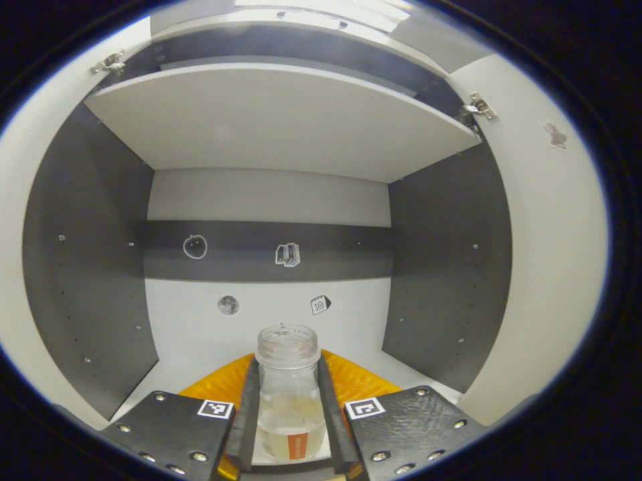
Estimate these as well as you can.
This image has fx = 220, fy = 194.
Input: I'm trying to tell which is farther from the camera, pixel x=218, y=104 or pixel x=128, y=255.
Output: Pixel x=128, y=255, I'd say.
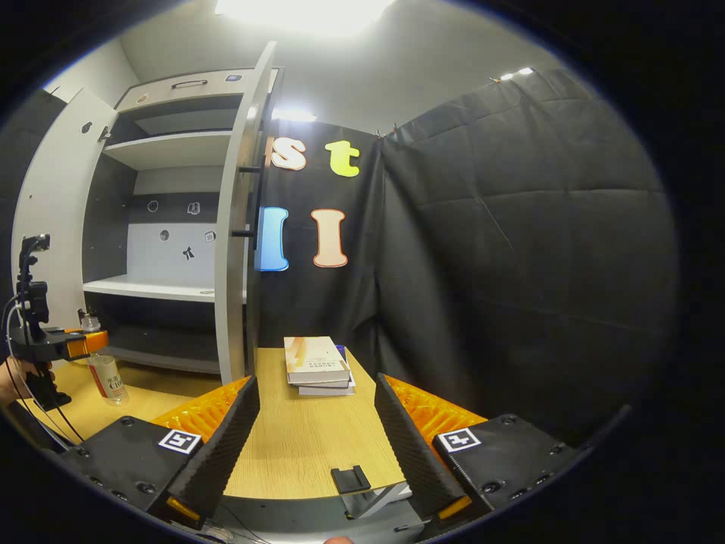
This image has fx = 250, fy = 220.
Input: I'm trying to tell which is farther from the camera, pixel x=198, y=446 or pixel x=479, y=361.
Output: Pixel x=479, y=361, I'd say.
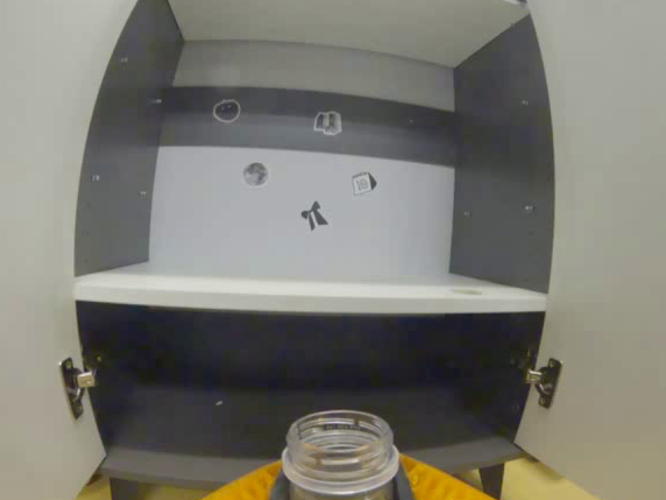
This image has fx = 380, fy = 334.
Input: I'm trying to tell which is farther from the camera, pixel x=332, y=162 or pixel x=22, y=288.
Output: Pixel x=332, y=162, I'd say.
